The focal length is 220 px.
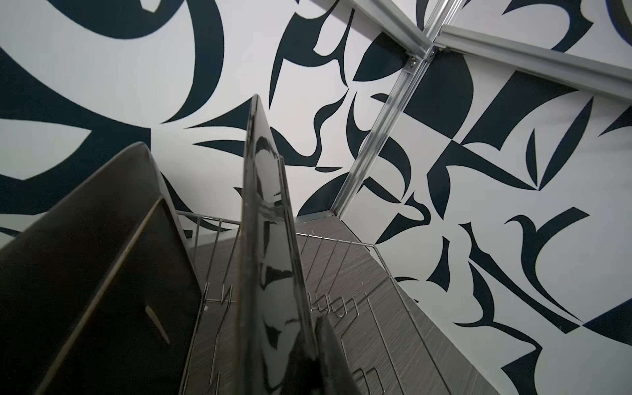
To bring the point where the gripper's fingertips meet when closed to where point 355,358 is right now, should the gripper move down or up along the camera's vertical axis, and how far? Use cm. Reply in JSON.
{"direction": "down", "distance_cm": 17.6}

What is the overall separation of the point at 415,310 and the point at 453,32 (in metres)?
0.522

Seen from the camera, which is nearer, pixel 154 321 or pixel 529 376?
pixel 154 321

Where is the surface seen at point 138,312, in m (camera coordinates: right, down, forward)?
(-0.104, 0.067, 0.141)

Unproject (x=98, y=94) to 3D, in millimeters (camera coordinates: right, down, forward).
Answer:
(-217, -106, 236)

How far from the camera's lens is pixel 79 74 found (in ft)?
0.722

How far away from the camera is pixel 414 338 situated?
410 mm

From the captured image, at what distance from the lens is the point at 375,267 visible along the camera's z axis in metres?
0.524

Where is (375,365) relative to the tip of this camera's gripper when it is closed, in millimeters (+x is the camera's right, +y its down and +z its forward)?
(115, 188, 245)

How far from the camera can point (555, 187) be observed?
0.364m

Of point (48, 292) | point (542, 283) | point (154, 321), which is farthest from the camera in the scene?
point (542, 283)

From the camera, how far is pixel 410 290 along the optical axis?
557 mm

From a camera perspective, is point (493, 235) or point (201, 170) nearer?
point (201, 170)

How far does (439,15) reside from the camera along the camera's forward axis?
0.435 meters

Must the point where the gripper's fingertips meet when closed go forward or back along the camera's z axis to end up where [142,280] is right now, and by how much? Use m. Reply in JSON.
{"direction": "forward", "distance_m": 0.052}

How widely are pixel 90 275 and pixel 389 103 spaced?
0.580m

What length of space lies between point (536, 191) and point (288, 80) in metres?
0.458

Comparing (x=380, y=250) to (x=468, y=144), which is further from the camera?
(x=380, y=250)

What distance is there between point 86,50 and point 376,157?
1.830 ft

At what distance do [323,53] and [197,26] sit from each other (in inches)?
7.57

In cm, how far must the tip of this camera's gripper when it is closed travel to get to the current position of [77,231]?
11.6

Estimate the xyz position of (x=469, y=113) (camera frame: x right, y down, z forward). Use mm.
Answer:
(333, -162, 437)

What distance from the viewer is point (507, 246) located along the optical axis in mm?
413

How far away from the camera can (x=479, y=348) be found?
1.513 ft

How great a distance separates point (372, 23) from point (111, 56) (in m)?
0.380

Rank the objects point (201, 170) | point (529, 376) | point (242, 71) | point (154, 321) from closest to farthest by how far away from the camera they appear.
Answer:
point (154, 321) < point (242, 71) < point (201, 170) < point (529, 376)

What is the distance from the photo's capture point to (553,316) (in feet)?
1.239
